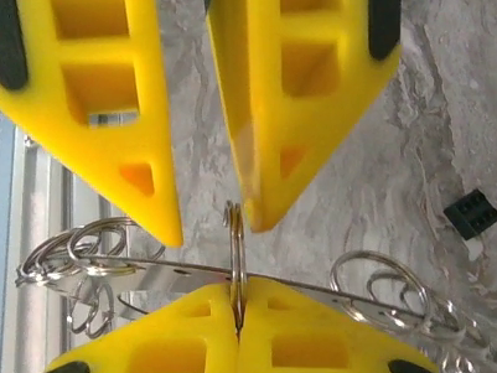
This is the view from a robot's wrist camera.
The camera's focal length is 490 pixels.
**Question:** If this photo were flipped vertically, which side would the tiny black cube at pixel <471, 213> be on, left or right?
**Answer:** right

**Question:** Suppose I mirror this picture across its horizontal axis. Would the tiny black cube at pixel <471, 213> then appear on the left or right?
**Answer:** right

